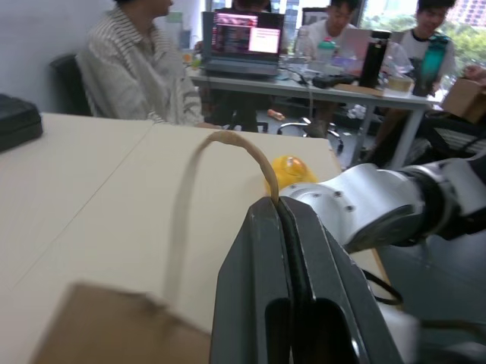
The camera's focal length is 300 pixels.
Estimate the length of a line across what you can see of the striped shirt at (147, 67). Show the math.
Real size ≈ 33.4 cm
Edge pixels: (85, 87), (182, 57)
Apparent size = √((182 − 85)² + (87 − 57)²) = 102 px
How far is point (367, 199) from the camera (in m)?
0.224
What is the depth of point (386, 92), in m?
1.078
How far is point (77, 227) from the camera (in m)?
0.418
